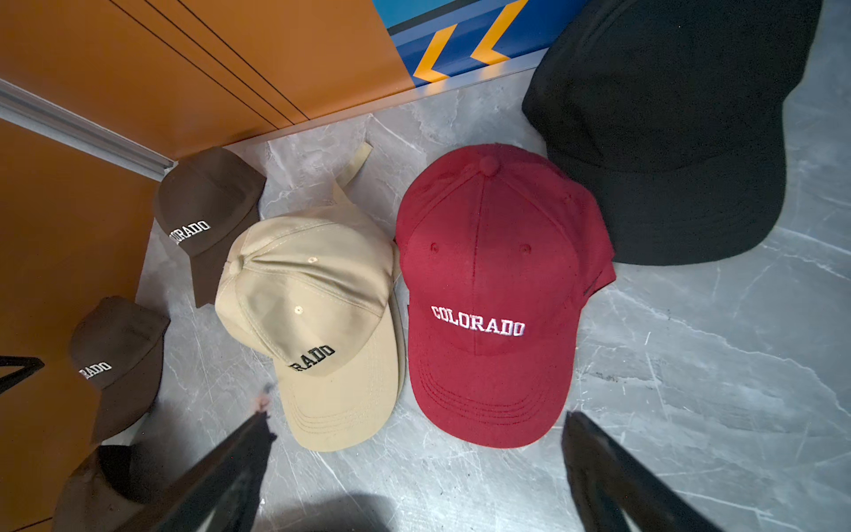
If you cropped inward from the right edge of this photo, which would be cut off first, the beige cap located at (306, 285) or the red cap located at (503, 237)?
The red cap.
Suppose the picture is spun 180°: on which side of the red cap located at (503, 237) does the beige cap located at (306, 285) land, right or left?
Right.
